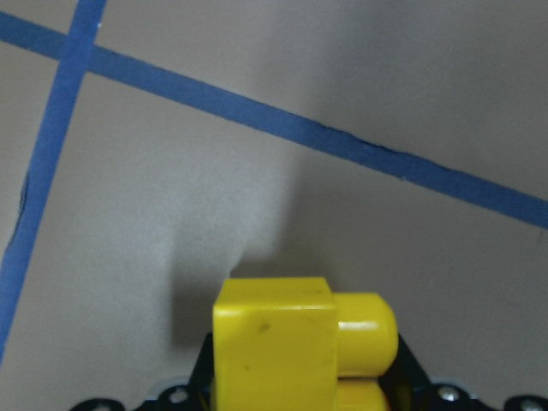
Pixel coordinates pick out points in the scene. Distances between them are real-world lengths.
Judging from the image, how far is the spot at x=246, y=276 from the spot at x=105, y=275? Approximately 5.6 cm.
Give the depth of the spot at x=261, y=331 relative to the camera. Approximately 11.7 cm.
What depth would a depth sensor at the camera report for the spot at x=519, y=259? Approximately 15.8 cm.
Find the real distance, not the image one, between the spot at x=224, y=278 and the spot at x=252, y=44. Approximately 9.2 cm.
If I'm looking through this camera, how far away is the spot at x=246, y=276? Approximately 15.9 cm.
